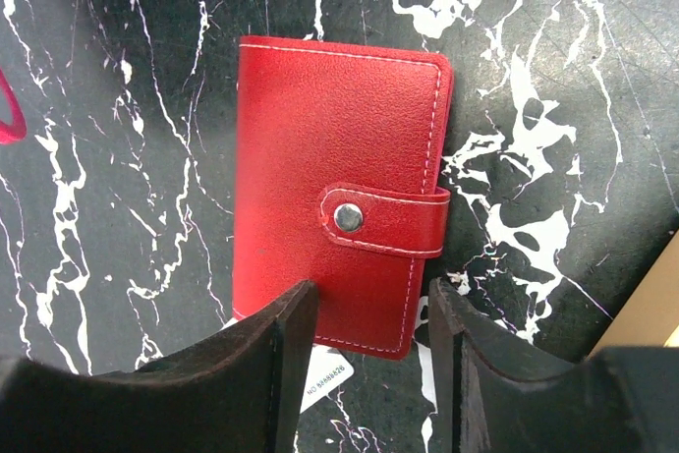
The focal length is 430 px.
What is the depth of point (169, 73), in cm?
17.3
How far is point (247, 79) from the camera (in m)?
0.138
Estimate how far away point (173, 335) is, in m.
0.210
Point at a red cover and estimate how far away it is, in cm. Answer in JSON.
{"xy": [343, 103], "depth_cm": 13.1}
